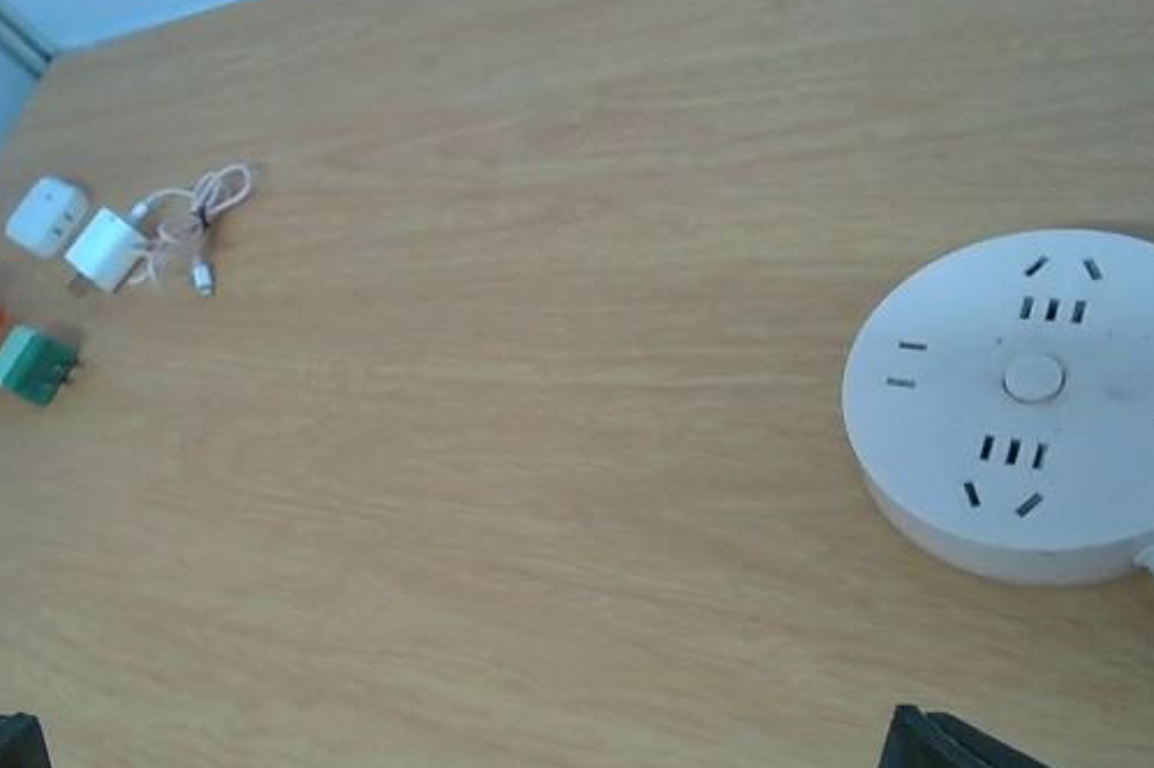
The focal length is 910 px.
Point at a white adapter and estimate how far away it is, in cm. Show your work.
Pixel: (52, 213)
Opposite edges: (23, 249), (70, 186)
Apparent size = √((70 − 23)² + (249 − 186)²) = 79 px
True size ≈ 5.6 cm
Distance = focal length × true size / apparent size = 910 × 5.6 / 79 = 64.5 cm
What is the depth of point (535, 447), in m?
0.362
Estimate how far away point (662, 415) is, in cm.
33.9
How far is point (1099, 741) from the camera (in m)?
0.230
